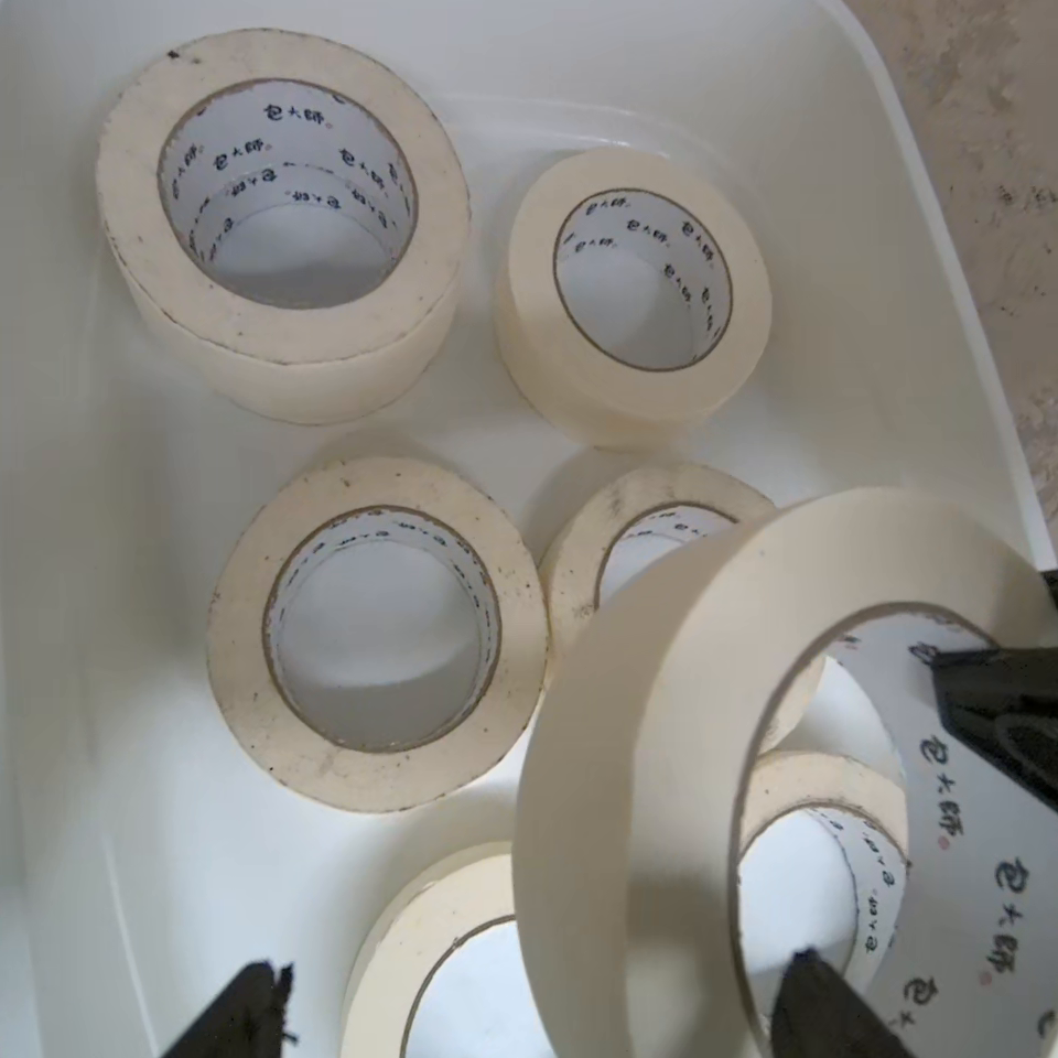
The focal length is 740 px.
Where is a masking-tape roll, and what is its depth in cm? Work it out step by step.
Position in the image: (607, 202)
Edge pixels: (524, 196), (727, 399)
Size in the image = sqrt((727 - 524)^2 + (399 - 196)^2) = 287 px
Real size: about 11.4 cm
Distance = focal length * real size / size in the image = 740 * 11.4 / 287 = 29.4 cm
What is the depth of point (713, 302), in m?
0.333
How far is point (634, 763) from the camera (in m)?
0.098
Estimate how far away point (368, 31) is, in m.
0.294
